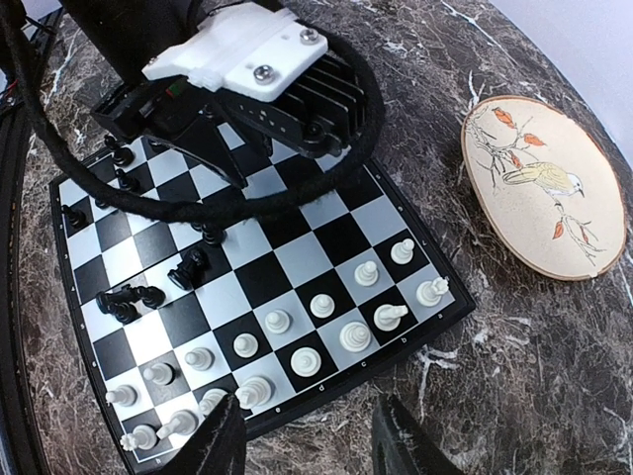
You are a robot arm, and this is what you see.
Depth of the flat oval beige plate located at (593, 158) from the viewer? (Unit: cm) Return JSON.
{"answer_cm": 26.5}
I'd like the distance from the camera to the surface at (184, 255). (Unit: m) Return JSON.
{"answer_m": 0.232}
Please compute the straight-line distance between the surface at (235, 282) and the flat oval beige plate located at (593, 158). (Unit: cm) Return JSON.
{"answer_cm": 37.5}
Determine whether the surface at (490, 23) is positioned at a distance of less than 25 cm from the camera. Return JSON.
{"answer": false}
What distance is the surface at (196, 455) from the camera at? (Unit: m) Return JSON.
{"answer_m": 0.061}
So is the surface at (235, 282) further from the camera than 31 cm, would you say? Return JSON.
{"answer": false}
